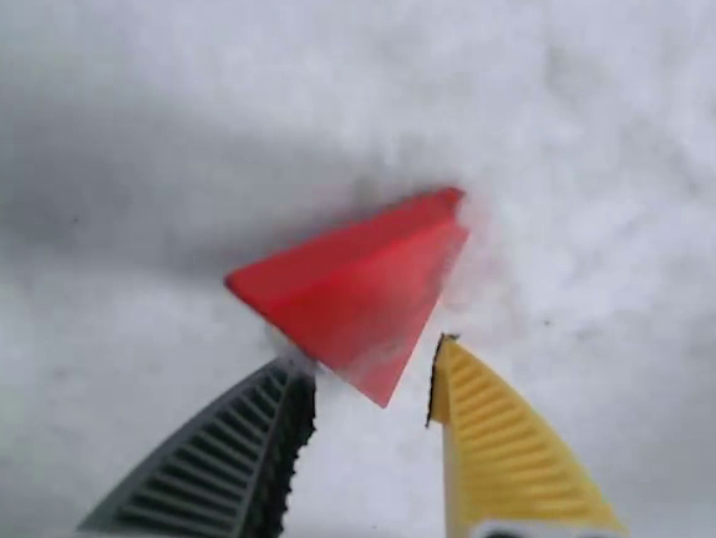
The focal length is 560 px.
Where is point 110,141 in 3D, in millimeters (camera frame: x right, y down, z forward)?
(-49, -25, 111)

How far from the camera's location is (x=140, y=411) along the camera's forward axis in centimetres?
16.1

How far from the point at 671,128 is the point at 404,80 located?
0.06m

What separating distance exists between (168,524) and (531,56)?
0.10 meters

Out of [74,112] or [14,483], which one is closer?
[74,112]

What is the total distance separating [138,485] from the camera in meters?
0.09

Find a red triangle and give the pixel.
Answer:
(354, 289)

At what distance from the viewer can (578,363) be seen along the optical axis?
15.9 centimetres

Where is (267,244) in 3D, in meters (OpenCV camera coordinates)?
(-0.021, -0.006, 0.129)

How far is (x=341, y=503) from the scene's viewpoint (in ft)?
0.65

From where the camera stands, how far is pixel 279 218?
12.4 centimetres

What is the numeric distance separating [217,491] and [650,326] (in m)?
0.12

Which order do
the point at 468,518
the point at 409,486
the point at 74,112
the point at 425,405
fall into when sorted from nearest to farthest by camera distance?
1. the point at 468,518
2. the point at 74,112
3. the point at 425,405
4. the point at 409,486

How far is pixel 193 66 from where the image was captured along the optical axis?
0.10 meters

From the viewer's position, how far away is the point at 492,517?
0.09m

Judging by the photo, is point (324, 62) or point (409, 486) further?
point (409, 486)

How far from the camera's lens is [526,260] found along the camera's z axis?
135 mm

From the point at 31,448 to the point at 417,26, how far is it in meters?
0.16
